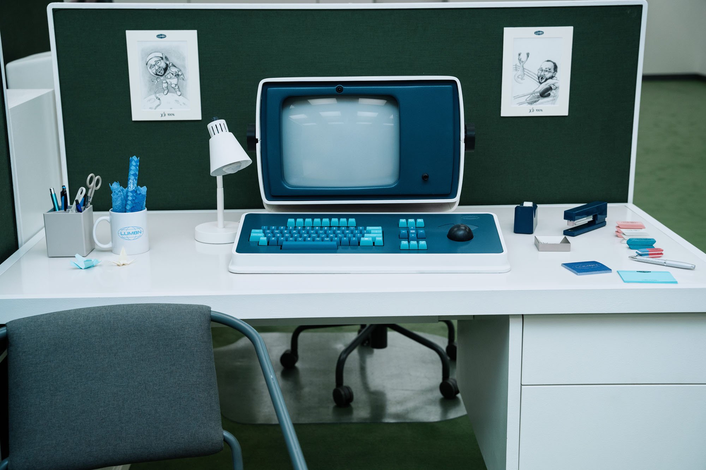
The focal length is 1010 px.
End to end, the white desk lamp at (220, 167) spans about 0.28 metres.
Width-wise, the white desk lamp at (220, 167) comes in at 0.09 metres.
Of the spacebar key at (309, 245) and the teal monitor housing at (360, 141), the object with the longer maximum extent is the teal monitor housing.
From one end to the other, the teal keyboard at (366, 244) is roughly 0.57 metres.
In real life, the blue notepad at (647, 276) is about 0.12 metres long.
